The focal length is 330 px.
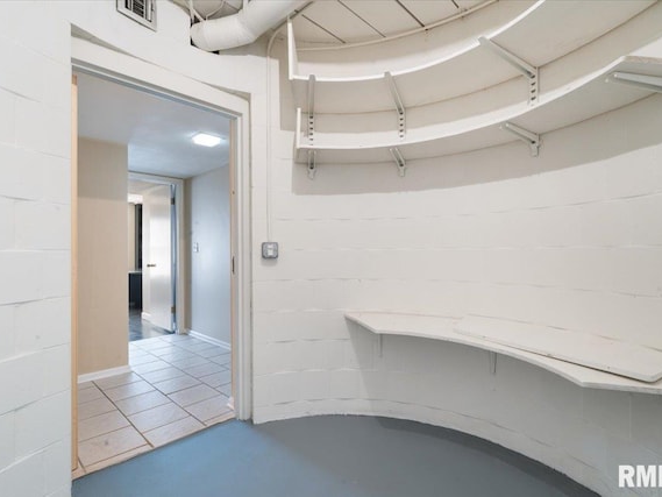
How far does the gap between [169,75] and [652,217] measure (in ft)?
7.91

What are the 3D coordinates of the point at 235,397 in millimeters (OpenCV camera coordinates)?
(-646, 1015, 2241)

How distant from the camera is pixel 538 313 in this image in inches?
65.8

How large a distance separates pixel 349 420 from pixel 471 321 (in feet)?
3.40

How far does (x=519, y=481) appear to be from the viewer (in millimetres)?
1561

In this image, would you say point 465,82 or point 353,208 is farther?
point 353,208

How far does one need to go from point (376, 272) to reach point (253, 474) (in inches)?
51.7

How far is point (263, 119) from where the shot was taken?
7.05 ft

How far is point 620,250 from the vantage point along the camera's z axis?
1376 millimetres

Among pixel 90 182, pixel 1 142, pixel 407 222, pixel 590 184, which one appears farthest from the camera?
pixel 90 182

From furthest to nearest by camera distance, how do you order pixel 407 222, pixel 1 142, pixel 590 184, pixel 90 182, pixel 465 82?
pixel 90 182 → pixel 407 222 → pixel 465 82 → pixel 590 184 → pixel 1 142

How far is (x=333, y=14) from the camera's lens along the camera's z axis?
1884 mm

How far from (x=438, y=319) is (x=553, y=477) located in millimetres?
913

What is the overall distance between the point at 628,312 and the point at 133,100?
3.12 meters

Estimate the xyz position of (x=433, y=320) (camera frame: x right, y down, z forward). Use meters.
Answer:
(0.61, 0.43, 1.92)

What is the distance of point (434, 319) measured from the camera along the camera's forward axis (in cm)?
195

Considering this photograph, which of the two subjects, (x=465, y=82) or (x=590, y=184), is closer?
(x=590, y=184)

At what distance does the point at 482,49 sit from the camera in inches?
61.2

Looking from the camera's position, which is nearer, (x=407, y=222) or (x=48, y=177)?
(x=48, y=177)

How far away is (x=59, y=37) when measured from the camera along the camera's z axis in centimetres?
140

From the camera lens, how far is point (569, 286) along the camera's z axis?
5.11 ft

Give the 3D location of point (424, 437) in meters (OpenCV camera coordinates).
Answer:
(0.56, 1.13, 1.94)

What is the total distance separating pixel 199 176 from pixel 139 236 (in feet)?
14.1
